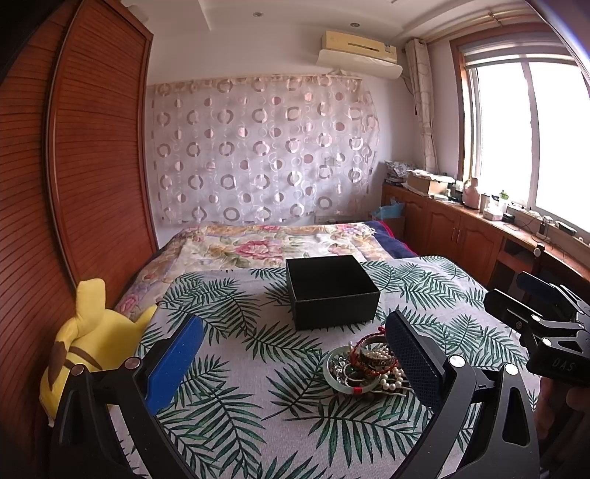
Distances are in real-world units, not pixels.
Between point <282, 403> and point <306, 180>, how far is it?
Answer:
2.12 m
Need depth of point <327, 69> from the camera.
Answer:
1.70 m
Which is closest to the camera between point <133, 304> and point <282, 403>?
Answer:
point <282, 403>
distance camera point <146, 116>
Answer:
1.58 m
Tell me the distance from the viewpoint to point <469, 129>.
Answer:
1.36 m
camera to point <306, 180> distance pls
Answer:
2.14 m
